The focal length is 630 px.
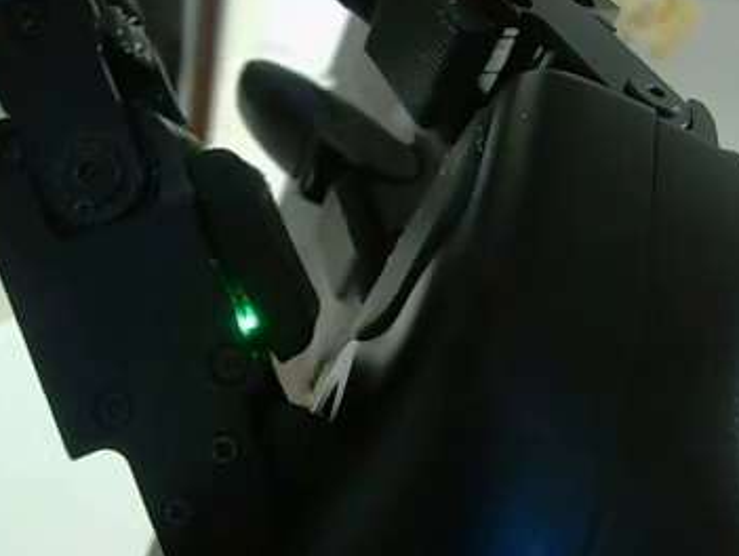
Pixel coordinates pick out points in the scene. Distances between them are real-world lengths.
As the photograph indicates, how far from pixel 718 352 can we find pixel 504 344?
0.023 meters

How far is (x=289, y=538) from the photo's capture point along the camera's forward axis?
0.069 m

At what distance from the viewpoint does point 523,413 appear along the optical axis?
0.057 m

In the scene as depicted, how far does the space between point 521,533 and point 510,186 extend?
0.033 m

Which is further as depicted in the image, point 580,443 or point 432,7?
point 432,7

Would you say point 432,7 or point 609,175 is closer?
point 609,175

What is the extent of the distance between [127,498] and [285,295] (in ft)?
1.742

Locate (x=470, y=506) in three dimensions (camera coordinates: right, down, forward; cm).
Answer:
(0.8, 1.9, 5.6)

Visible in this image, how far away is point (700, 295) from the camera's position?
6.7cm

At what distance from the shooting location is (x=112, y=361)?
7.1 cm

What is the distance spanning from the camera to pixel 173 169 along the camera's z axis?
2.85 inches

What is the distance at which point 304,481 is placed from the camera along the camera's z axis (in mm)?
73

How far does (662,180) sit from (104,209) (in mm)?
63

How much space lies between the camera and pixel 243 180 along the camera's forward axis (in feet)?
0.252

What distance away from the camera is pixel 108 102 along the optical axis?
7.0 centimetres

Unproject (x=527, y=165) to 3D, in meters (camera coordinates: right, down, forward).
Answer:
(0.017, -0.012, 0.069)

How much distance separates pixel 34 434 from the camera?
0.405 m

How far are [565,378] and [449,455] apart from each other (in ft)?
0.041

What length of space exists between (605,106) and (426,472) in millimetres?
48

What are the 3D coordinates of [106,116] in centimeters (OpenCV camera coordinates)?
(-3.0, -1.9, 7.0)
